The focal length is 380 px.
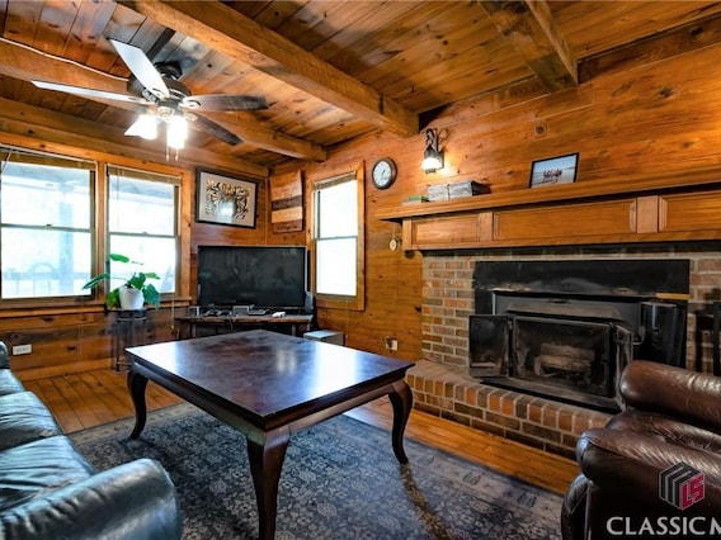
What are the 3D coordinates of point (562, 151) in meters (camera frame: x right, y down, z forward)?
(1.39, -0.81, 2.59)

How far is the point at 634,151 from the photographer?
2.33 m

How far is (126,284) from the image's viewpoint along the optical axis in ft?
11.7

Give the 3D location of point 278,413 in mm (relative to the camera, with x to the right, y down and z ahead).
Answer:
(-294, 516, 1345)

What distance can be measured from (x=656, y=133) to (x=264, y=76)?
2565 mm

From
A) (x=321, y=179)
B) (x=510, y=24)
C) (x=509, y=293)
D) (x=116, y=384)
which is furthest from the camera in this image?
(x=321, y=179)

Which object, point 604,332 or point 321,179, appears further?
point 321,179

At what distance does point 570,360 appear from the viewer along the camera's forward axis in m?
2.34

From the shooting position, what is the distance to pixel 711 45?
2.11m

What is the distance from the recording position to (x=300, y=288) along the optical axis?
13.3 feet

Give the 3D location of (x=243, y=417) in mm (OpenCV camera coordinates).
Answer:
(-446, 560, 1422)

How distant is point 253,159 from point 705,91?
13.6 feet

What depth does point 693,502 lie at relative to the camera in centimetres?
83

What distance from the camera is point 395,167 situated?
352cm

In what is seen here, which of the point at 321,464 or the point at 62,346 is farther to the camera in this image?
the point at 62,346

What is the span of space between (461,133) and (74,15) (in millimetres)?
2628

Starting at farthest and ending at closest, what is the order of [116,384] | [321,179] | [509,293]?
1. [321,179]
2. [116,384]
3. [509,293]

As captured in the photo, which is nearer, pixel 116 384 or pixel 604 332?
pixel 604 332

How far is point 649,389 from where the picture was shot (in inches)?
61.2

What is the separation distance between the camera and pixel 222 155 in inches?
175

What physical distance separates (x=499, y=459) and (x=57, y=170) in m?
4.25

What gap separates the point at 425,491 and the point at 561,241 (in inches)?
64.5

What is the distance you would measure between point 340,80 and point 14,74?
6.78ft
